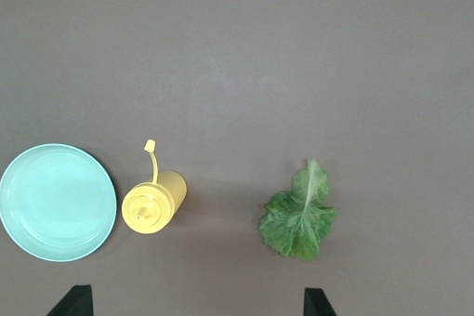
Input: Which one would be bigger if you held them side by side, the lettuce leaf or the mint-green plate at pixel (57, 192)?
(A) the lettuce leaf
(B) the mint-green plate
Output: B
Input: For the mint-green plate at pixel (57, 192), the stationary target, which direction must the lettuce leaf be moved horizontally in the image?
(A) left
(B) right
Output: A
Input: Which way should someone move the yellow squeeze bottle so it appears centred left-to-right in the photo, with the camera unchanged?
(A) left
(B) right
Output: B
